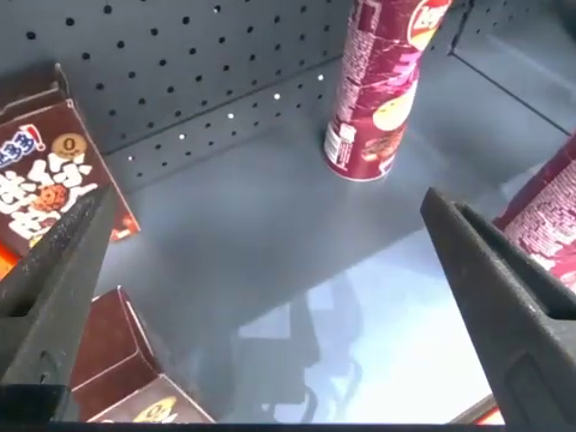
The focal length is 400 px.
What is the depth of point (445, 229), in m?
0.105
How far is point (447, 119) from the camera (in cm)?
39.1
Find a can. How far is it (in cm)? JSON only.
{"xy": [391, 24], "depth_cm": 23.4}
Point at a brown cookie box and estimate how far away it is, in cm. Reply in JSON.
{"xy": [5, 148], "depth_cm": 23.3}
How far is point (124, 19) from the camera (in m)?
0.257
